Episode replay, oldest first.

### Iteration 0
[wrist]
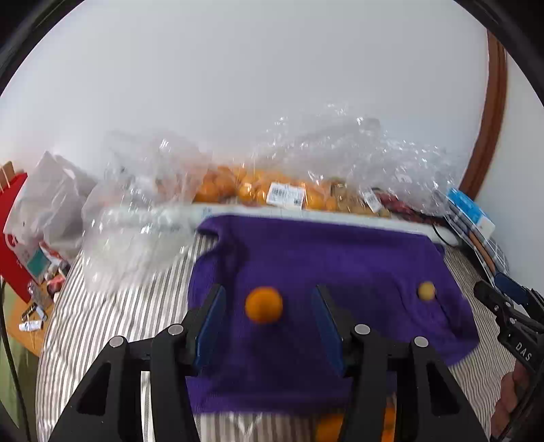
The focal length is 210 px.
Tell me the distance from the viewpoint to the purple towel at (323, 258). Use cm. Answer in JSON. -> {"result_cm": 26.2}

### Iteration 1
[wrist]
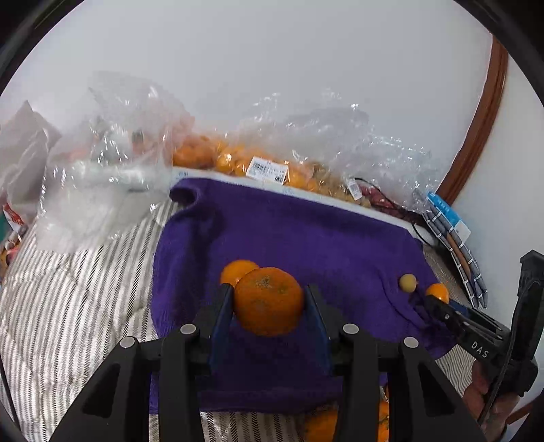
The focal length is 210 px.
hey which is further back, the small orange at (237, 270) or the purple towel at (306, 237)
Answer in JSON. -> {"result": "purple towel"}
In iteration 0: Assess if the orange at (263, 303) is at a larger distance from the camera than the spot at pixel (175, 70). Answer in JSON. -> {"result": false}

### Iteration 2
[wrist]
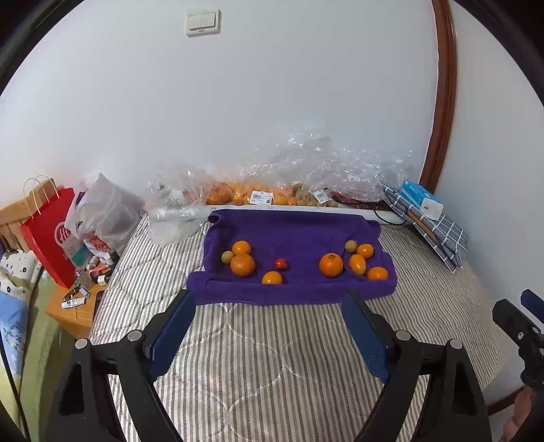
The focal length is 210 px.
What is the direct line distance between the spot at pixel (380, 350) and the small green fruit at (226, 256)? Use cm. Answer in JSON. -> {"result_cm": 32.0}
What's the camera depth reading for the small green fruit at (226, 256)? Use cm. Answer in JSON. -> {"result_cm": 36.2}
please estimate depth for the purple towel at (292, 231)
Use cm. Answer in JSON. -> {"result_cm": 45.8}
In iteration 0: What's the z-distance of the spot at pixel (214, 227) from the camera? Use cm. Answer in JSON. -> {"result_cm": 20.8}
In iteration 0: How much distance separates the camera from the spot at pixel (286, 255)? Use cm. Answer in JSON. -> {"result_cm": 25.9}
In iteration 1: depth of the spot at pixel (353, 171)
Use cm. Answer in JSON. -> {"result_cm": 35.0}
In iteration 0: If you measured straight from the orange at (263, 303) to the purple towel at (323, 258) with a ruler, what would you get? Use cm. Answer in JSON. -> {"result_cm": 11.7}
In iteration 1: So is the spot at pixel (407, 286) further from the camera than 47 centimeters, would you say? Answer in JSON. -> {"result": false}
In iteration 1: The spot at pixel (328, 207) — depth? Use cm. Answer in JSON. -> {"result_cm": 26.2}
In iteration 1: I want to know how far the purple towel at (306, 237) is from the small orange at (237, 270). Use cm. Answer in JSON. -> {"result_cm": 11.9}
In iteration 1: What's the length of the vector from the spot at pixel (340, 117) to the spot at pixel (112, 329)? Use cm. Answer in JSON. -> {"result_cm": 45.7}
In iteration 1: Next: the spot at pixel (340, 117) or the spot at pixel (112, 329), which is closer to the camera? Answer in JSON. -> {"result": "spot at pixel (112, 329)"}
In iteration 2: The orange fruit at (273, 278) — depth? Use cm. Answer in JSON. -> {"result_cm": 32.3}
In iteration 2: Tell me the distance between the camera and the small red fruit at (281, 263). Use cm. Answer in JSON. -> {"result_cm": 35.8}
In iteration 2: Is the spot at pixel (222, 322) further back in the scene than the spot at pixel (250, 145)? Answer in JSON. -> {"result": false}
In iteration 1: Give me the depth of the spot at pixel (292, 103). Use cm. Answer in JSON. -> {"result_cm": 31.9}
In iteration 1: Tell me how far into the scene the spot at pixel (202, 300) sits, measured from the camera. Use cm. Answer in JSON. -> {"result_cm": 15.3}
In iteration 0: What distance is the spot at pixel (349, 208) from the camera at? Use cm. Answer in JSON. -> {"result_cm": 32.8}
